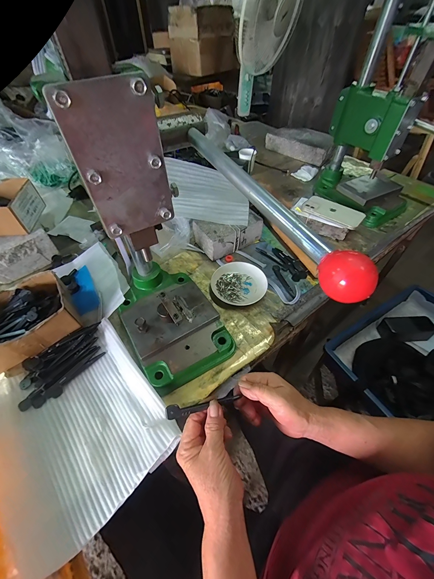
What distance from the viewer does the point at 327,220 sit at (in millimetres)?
613

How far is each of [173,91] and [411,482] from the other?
1.477 meters

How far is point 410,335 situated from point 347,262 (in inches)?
26.80

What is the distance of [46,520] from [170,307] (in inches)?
12.12

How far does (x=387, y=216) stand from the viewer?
0.650 metres

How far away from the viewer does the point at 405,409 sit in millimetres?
536

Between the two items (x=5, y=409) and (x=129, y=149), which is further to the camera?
(x=5, y=409)

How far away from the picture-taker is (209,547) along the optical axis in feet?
0.774

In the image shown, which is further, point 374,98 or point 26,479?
point 374,98

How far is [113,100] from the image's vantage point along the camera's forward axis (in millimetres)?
189

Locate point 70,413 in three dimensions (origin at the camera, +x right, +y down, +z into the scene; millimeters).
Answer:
(-230, 195, 385)

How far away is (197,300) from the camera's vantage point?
455 millimetres

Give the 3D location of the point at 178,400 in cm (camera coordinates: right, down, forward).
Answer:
(-6.1, 17.7, 39.1)

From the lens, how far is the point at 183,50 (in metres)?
1.418

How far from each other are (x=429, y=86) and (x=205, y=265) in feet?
7.983

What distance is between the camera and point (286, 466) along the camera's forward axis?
1.185 feet

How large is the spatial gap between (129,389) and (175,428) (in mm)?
109

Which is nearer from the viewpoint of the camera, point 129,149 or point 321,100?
point 129,149

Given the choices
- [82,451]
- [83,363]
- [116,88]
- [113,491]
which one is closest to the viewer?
[116,88]

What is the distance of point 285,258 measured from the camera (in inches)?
22.97

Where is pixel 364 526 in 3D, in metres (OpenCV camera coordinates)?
(0.126, 0.203, 0.210)

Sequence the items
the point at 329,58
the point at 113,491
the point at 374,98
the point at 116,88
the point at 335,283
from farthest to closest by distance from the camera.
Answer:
the point at 329,58 > the point at 374,98 > the point at 113,491 > the point at 116,88 > the point at 335,283

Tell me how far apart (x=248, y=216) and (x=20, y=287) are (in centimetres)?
50.1
